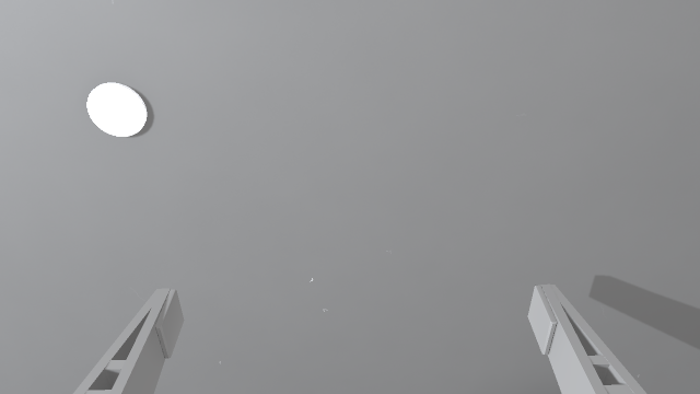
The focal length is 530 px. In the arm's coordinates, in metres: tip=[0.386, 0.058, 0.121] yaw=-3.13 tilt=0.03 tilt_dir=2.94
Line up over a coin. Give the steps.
Coin: at (117, 109)
Where the gripper would land: (347, 142)
Gap right in the image ≈ -0.099 m
Gap up in the image ≈ 0.019 m
Image right, in the arm's axes = (cos(yaw), sin(yaw)) = (cos(-3.13), sin(-3.13)) = (-1.000, -0.012)
Image up, in the arm's axes = (-sin(yaw), cos(yaw)) = (0.012, -1.000)
Move = gap right × image right + gap up × image up = -0.099 × (-1.000, -0.012) + 0.019 × (0.012, -1.000) = (0.099, -0.018) m
Goal = tip + move = (0.386, 0.058) + (0.099, -0.018) = (0.485, 0.040) m
Distance to move = √(0.099² + (-0.018)²) = 0.101 m
Already lined up (within 0.02 m)? 0.101 ≥ 0.02, so no
